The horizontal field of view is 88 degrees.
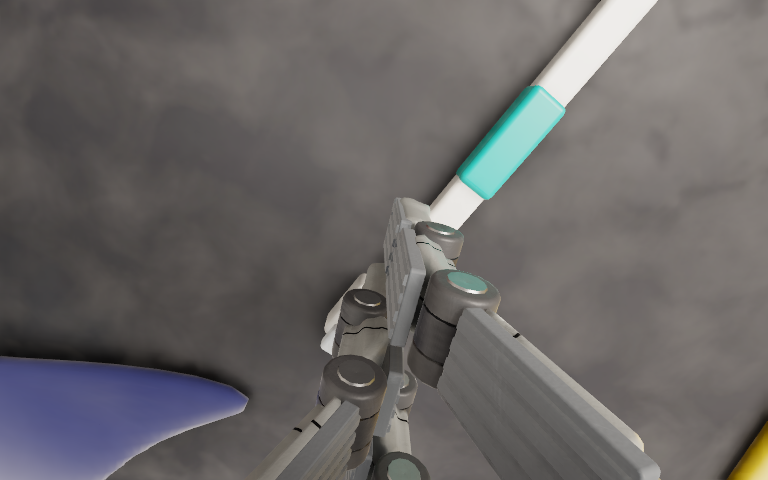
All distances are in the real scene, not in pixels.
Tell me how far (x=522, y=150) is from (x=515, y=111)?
1.6 centimetres

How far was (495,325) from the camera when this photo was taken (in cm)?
7.0

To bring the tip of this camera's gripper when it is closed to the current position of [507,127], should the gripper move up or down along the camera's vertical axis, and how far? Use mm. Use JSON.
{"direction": "up", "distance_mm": 71}

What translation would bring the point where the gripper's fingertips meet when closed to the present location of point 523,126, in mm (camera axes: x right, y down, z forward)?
(58, -71, 21)

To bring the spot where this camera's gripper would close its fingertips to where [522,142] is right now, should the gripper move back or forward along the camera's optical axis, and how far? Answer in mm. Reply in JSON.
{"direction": "forward", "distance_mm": 23}

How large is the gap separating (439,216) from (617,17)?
104 millimetres

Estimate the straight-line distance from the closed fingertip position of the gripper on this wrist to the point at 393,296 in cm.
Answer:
4.9

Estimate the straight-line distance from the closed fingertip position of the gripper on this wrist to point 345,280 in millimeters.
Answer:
64

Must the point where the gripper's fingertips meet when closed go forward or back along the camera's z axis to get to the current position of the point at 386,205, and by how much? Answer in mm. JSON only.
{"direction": "forward", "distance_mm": 48}

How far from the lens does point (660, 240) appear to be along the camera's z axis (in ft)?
0.650

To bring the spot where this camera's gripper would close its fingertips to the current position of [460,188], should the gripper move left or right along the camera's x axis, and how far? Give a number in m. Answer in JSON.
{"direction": "right", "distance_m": 0.034}

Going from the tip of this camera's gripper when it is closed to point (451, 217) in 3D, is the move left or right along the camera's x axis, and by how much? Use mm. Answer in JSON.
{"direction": "right", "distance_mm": 31}

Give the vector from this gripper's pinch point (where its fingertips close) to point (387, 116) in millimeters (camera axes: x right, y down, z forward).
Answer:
(1, -80, 35)

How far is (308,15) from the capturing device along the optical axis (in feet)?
0.547

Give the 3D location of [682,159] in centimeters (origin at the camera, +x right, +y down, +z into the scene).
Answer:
(13.9, -3.7, 18.5)

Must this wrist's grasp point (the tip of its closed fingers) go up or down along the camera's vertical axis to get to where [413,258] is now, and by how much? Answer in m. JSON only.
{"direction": "up", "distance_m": 0.020}

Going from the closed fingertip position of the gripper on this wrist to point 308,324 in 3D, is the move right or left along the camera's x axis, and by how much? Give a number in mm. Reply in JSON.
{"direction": "left", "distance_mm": 41}

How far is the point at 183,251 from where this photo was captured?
201 mm

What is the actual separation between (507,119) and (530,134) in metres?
0.012

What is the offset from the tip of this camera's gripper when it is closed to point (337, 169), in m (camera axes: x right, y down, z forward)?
(-0.022, -0.057, 0.043)
